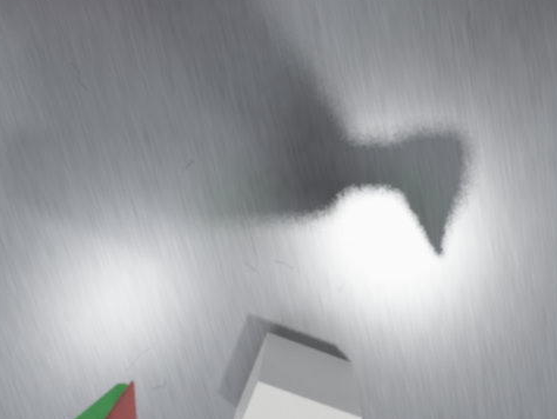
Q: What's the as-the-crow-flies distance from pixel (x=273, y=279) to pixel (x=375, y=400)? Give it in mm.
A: 62mm
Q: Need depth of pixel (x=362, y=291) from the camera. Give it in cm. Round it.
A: 17cm
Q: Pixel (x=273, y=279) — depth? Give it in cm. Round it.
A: 17cm
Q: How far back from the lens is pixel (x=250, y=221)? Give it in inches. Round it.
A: 7in
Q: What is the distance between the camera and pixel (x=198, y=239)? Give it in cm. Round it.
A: 17cm
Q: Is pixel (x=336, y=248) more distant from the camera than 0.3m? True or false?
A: false
